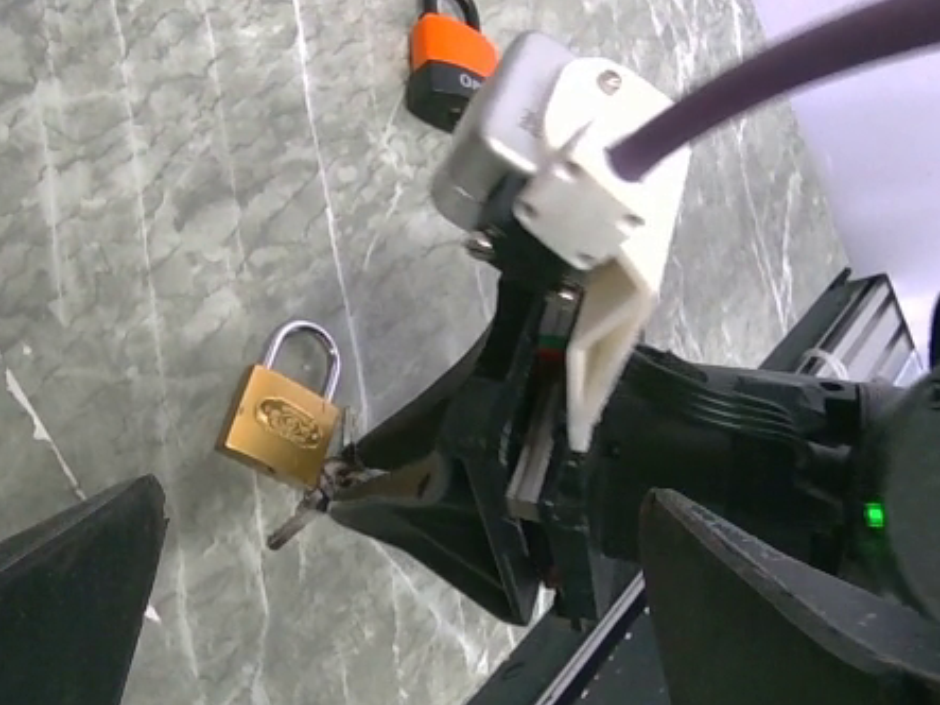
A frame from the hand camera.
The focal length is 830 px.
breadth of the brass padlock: 3.7 cm
